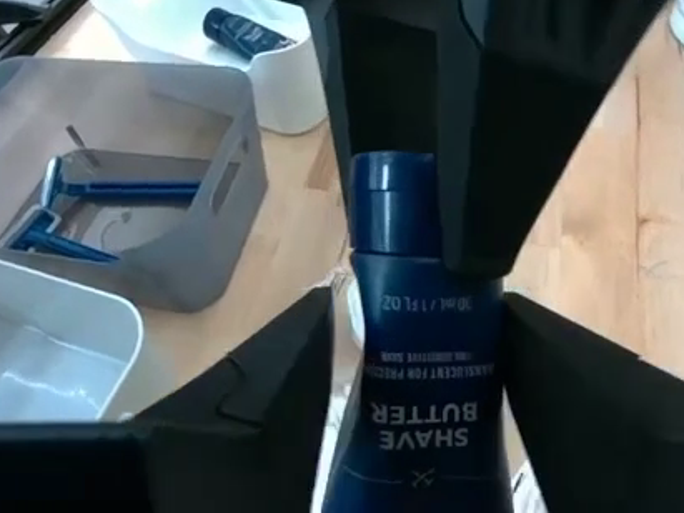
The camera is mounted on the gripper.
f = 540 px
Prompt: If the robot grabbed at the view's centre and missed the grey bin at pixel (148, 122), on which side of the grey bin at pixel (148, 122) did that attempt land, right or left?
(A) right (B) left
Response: A

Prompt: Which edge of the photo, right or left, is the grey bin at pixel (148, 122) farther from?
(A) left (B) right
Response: B

